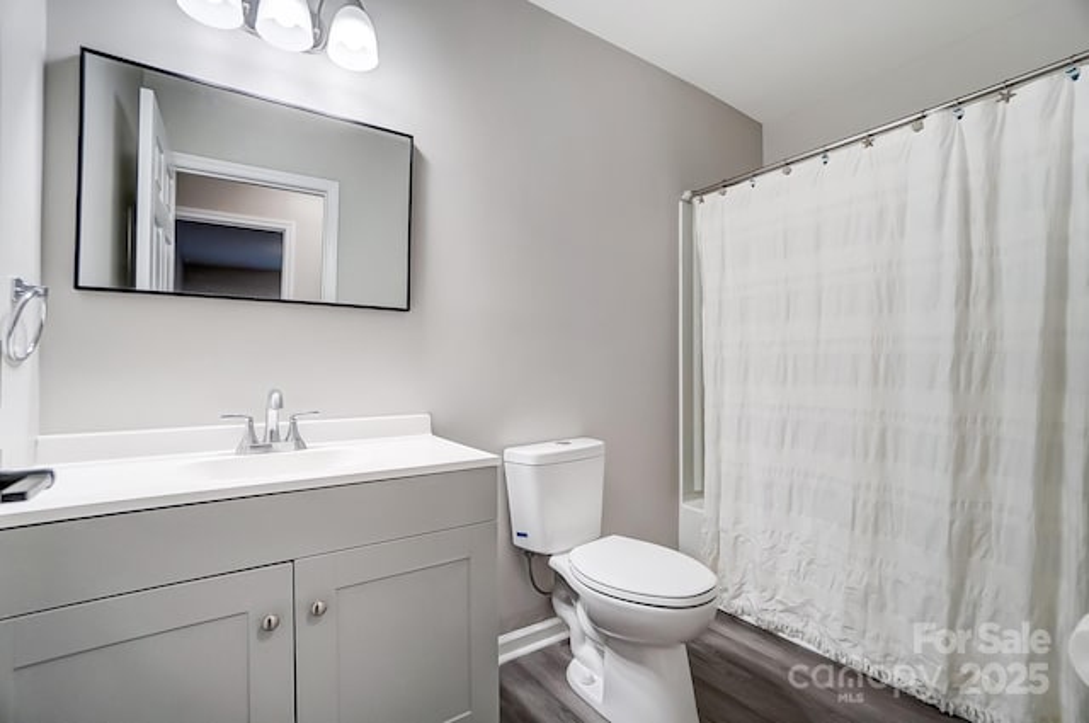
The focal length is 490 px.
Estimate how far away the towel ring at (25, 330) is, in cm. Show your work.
Opposite edges: (32, 283), (13, 365)
Real span ≈ 16.4 cm
Span in the image = √((32 - 13)² + (365 - 283)²) = 84 px
Depth = focal length · real span / span in the image = 490 · 16.4 / 84 = 95.7 cm
